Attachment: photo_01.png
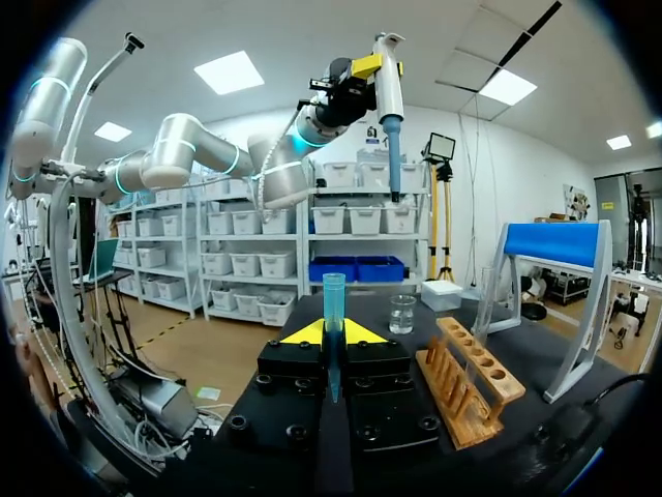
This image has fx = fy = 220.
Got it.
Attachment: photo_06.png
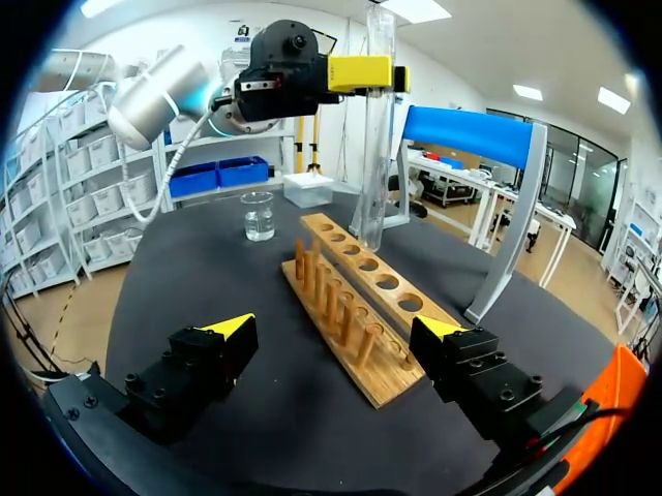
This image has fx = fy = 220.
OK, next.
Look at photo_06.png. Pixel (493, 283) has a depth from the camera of 22 centimeters.
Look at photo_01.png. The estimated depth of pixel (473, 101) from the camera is 194 centimeters.
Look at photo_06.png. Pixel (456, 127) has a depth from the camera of 26 centimeters.
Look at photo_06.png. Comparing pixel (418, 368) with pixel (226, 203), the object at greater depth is pixel (226, 203).
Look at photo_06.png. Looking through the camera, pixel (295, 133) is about 165 centimeters away.
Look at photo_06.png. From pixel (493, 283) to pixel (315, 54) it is 34 centimeters.
